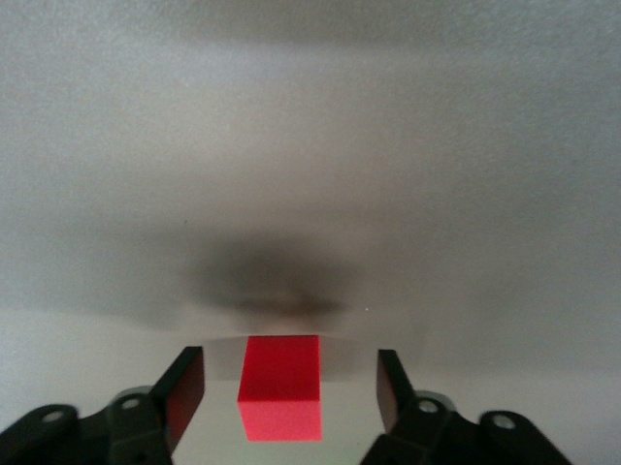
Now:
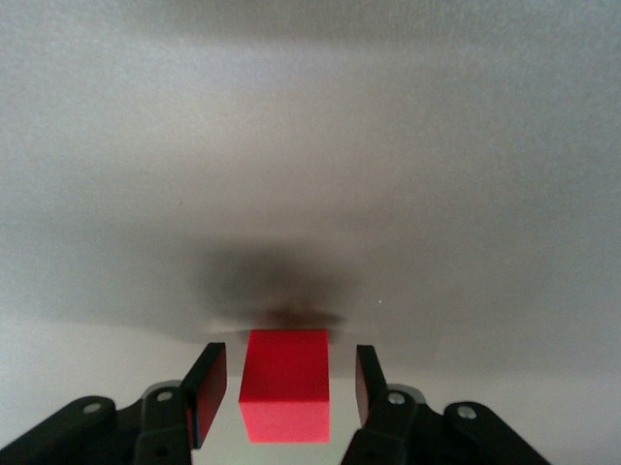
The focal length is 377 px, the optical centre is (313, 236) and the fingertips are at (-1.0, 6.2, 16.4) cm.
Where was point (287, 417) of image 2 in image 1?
[282, 416]
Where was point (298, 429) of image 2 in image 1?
[292, 428]
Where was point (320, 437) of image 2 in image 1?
[313, 435]
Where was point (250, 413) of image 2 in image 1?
[248, 412]
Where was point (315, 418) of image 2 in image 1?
[308, 417]
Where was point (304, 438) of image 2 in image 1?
[297, 436]
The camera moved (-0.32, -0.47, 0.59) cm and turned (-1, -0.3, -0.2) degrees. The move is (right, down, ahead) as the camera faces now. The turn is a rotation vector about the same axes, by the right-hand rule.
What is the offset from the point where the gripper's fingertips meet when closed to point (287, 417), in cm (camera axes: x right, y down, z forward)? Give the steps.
In image 1: (282, 416)
Lens distortion: small
Corrected for the turn = (282, 416) rotated by (1, 0.3, 0.2) degrees = (284, 408)
Parallax in y = 408 - 417 = -9 px, too small to triangulate
Depth ≈ 14.6 cm
Right of the camera = (x - centre x) · depth / focal length = (287 - 313) · 14.6 / 377 = -1.0 cm
Down from the camera = (y - centre y) · depth / focal length = (417 - 236) · 14.6 / 377 = 7.0 cm
Offset = (right, down, depth) - fingertips = (-1.0, 7.0, 14.6) - (-1.0, 6.2, 16.4) = (0.0, 0.8, -1.8) cm
Is that point where the fingertips would close? yes
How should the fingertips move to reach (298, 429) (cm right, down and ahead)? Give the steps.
In image 1: (292, 428)
Lens distortion: small
Corrected for the turn = (292, 428) rotated by (1, 0.3, 0.2) degrees = (294, 420)
Parallax in y = 420 - 429 = -9 px, too small to triangulate
Depth ≈ 15.0 cm
Right of the camera = (x - centre x) · depth / focal length = (298 - 313) · 15.0 / 377 = -0.6 cm
Down from the camera = (y - centre y) · depth / focal length = (429 - 236) · 15.0 / 377 = 7.7 cm
Offset = (right, down, depth) - fingertips = (-0.6, 7.7, 15.0) - (-1.0, 6.2, 16.4) = (0.4, 1.5, -1.4) cm
Is that point where the fingertips would close? maybe
